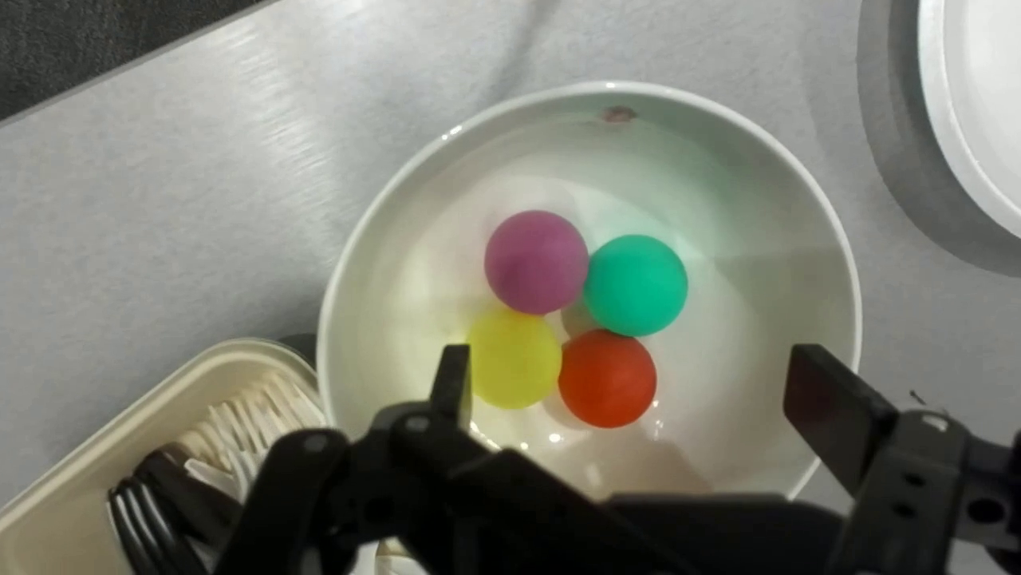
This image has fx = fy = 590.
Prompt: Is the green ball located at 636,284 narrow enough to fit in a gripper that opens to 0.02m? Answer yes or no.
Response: No

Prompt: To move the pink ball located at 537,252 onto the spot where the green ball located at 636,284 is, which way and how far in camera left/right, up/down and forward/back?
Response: 0.036m to the right, 0.011m down, 0.002m forward

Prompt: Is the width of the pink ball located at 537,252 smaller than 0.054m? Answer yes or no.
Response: Yes

